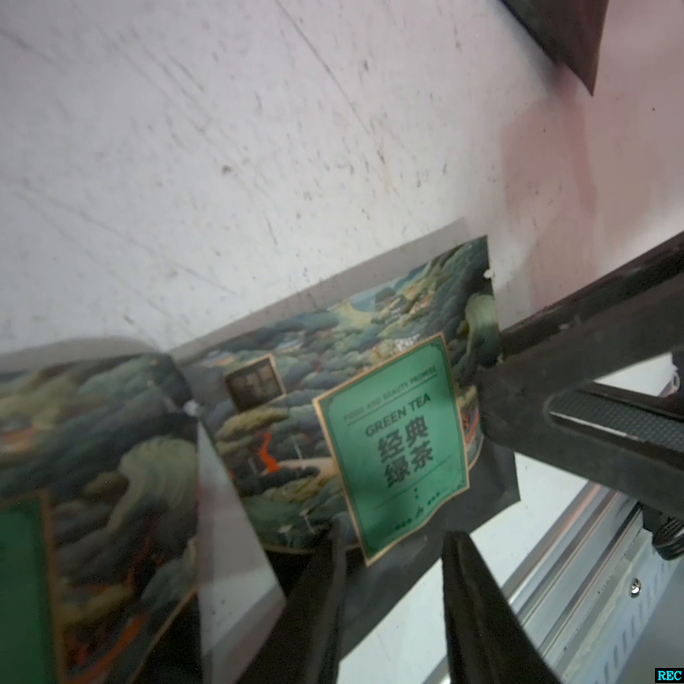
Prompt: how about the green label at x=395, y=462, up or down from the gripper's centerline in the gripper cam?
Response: In the gripper's camera frame, the direction toward the green label at x=395, y=462 is up.

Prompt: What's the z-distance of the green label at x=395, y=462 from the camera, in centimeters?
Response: The z-distance from the camera to the green label at x=395, y=462 is 10 centimeters.

